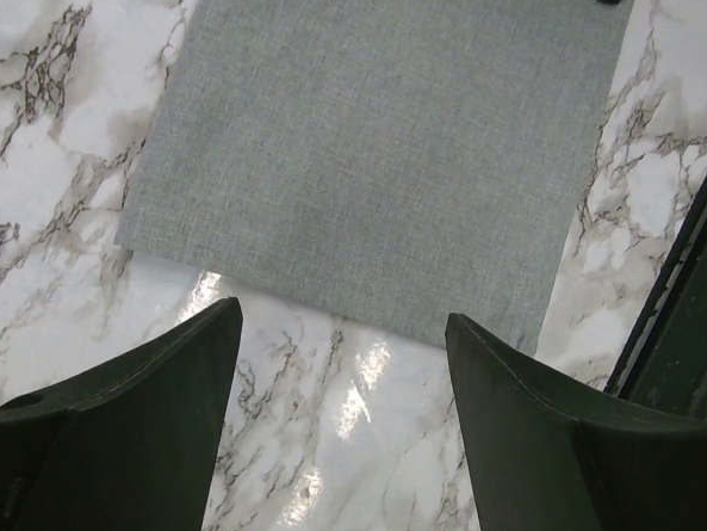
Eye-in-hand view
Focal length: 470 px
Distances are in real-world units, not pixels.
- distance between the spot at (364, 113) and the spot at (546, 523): 23.7 cm
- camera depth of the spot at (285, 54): 26.5 cm
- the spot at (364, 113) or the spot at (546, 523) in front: the spot at (546, 523)
